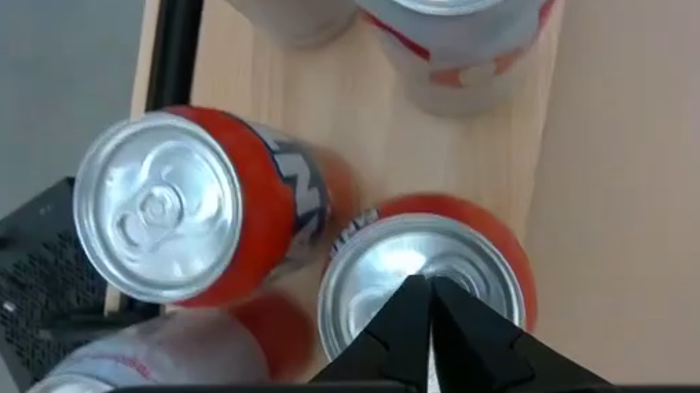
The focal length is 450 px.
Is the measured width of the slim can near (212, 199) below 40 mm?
No.
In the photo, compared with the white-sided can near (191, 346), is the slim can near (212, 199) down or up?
Up.
